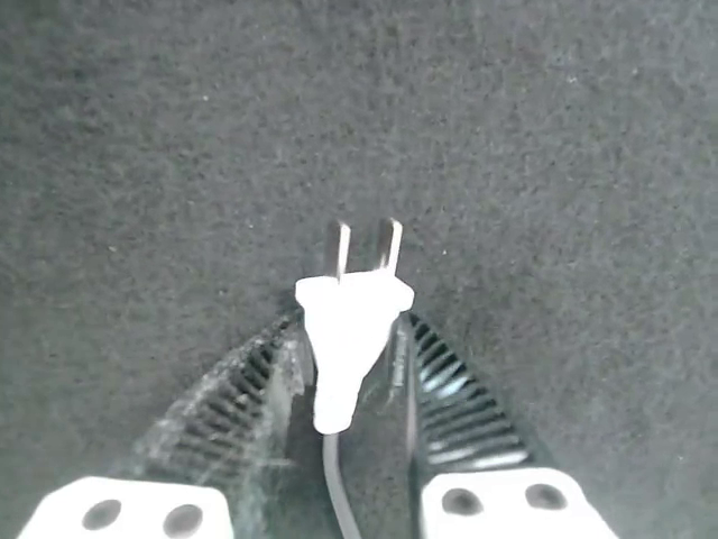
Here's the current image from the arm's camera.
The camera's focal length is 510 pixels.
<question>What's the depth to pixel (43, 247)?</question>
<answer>10.1 cm</answer>
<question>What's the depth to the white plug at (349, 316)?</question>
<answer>11.2 cm</answer>
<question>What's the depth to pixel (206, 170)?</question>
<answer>10.3 cm</answer>
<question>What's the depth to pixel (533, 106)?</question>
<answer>11.4 cm</answer>
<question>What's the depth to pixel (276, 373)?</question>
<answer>10.3 cm</answer>
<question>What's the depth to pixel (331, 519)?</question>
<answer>13.3 cm</answer>
